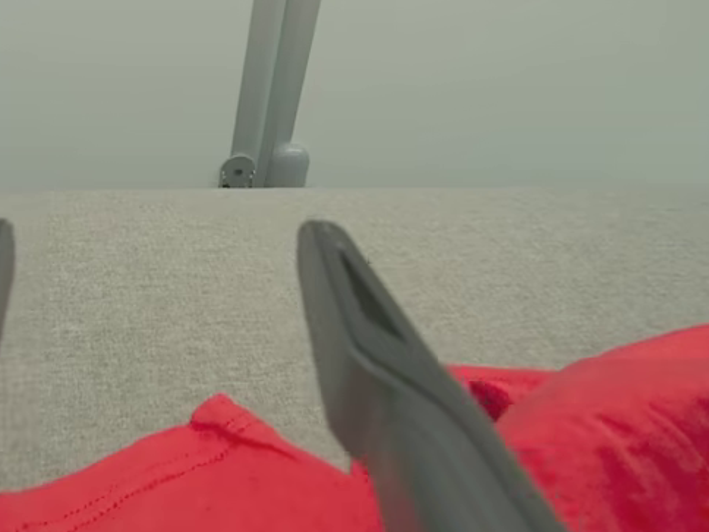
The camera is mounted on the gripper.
Who's closer to the camera, the surface at (x=324, y=320) or the surface at (x=655, y=367)? -> The surface at (x=324, y=320).
When you look at this photo, can you tell me which of the two, the surface at (x=544, y=528) or the surface at (x=427, y=252), is positioned farther away from the camera that took it? -> The surface at (x=427, y=252).
For this image, determine the depth of the surface at (x=699, y=525). (in inches) -> Roughly 8.7 inches.
Calculate the distance from the surface at (x=655, y=367) to the surface at (x=82, y=433). (in inches) -> Roughly 6.8 inches.
What distance separates the surface at (x=640, y=204) from the camera in inches? -> Roughly 19.9 inches.
Distance of the surface at (x=82, y=433) from the lens in inches? -> Roughly 9.2 inches.
What is the direct line distance between the surface at (x=699, y=525) and the surface at (x=427, y=252) in inches? -> Roughly 7.4 inches.
In the actual world, the surface at (x=324, y=320) is how far from the surface at (x=544, y=528) in inches? -> Roughly 1.4 inches.
